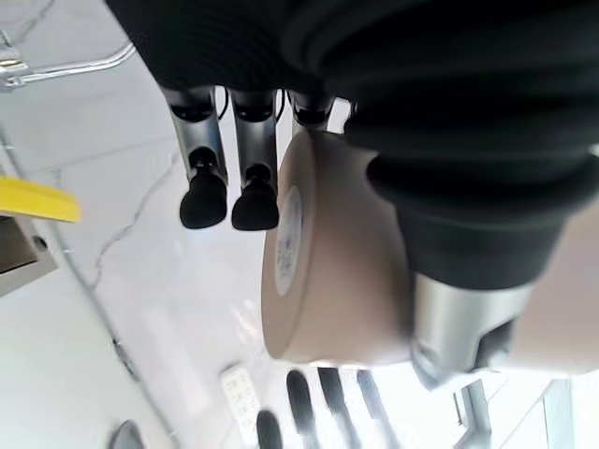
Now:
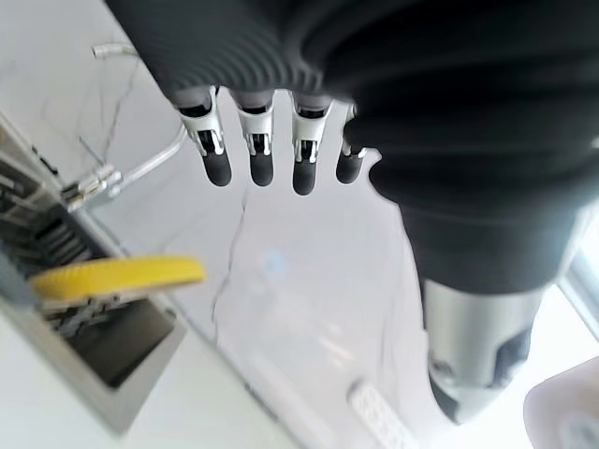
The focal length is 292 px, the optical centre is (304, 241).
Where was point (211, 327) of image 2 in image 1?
[92, 271]
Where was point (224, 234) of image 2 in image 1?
[140, 178]
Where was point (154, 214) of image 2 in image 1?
[62, 127]
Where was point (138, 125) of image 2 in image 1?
[76, 20]
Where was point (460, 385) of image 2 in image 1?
on the gripper
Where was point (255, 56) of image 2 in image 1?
on the gripper
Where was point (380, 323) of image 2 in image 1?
hidden
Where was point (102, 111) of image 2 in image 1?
out of view
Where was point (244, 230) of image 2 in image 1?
[165, 182]
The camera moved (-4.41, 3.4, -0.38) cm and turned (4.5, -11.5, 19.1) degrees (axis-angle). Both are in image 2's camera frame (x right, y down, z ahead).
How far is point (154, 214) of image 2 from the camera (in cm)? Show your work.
In image 1: (62, 127)
Lens distortion: small
Corrected for the turn = (62, 127) rotated by (-4.5, 11.5, -19.1) degrees = (134, 229)
Shift in x = 134 − 154 = -20 px
Pixels from centre = 134 − 304 = -170 px
Depth = (focal length × move right − pixels from centre × move ahead) / shift = (292 × (-4.41) − (-170) × (-0.38)) / (-20) = (-1287.72 − 64.6) / (-20) = -1352.32 / (-20) = 67.6 cm
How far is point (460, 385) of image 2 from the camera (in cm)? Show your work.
In image 1: it moves with the camera, so can't triangulate
Depth by eye ≈ 9.6 cm
